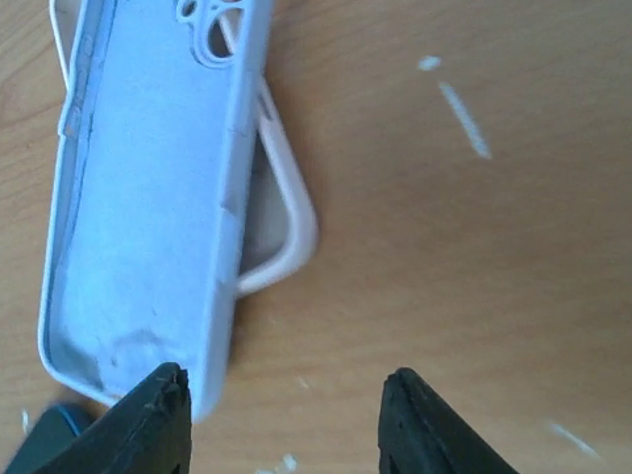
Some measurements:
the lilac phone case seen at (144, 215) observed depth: 6.4 inches
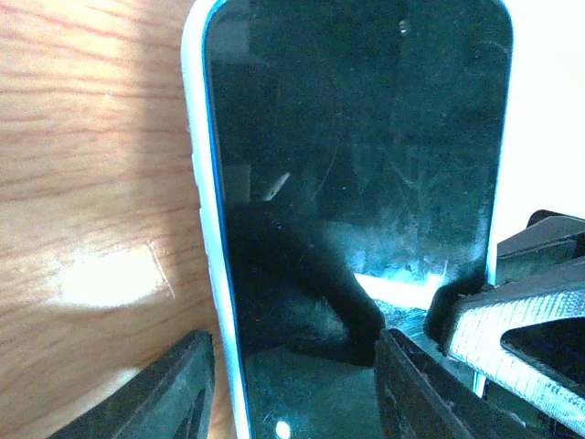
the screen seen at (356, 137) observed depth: 3.3 inches
